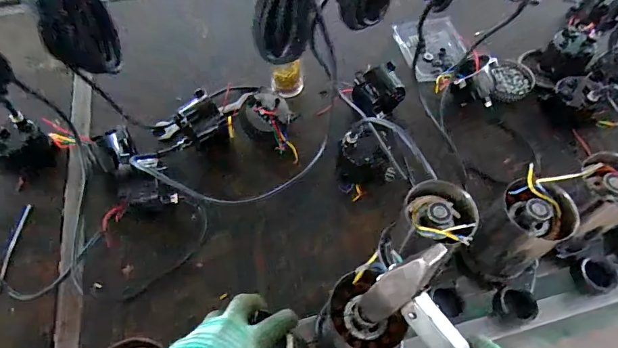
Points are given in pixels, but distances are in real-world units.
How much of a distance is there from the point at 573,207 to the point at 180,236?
57.6cm

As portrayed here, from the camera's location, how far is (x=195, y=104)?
2.308ft

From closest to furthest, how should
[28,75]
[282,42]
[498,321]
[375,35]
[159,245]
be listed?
[282,42], [498,321], [159,245], [28,75], [375,35]

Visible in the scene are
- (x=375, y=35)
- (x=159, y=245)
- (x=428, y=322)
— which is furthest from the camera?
(x=375, y=35)

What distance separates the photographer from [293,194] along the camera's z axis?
0.667 m

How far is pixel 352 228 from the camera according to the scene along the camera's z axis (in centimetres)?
68.7

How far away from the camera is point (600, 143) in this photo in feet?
2.480

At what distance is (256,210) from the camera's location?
665 mm

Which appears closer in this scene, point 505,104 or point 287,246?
point 287,246

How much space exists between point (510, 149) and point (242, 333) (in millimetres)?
615

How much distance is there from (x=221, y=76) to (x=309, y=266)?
17.65 inches

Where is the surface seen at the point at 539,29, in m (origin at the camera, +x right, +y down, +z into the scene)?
(0.584, -0.365, 0.978)

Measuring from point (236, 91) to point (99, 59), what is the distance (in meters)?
0.387

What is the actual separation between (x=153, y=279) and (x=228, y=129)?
0.286m

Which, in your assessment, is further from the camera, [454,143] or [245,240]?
[454,143]

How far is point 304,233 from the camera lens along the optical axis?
25.95 inches

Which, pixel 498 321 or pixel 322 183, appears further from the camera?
pixel 322 183

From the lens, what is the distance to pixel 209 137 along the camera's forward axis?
2.313ft

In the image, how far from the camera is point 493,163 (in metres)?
0.732

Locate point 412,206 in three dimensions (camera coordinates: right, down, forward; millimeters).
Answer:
(143, 45, 534)

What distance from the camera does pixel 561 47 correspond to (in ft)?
2.634

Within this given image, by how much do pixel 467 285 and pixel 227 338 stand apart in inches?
15.06

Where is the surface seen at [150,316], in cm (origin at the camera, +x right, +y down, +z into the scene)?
(-24.0, 21.5, 58.4)
